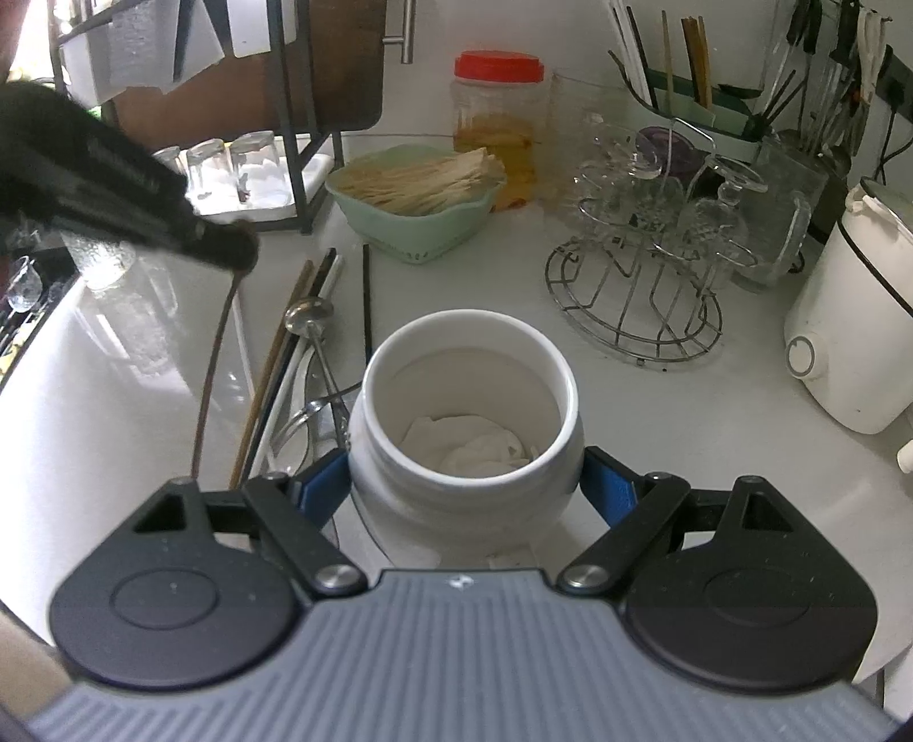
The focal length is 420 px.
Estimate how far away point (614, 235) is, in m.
0.332
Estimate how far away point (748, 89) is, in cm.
32.7
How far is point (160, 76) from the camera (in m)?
0.262
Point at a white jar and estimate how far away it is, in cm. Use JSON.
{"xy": [461, 362], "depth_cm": 14.0}
